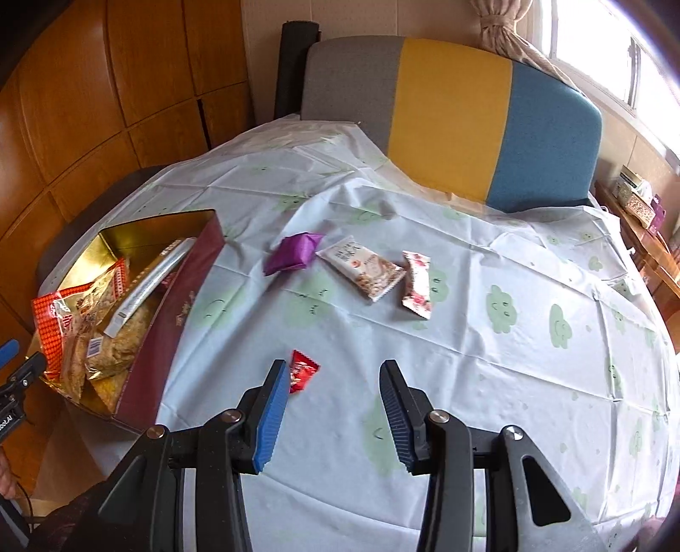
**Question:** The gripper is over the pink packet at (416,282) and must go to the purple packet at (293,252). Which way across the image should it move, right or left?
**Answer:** Left

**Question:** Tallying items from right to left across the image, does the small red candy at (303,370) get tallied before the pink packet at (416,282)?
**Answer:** No

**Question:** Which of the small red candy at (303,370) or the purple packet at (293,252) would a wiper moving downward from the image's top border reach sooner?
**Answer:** The purple packet

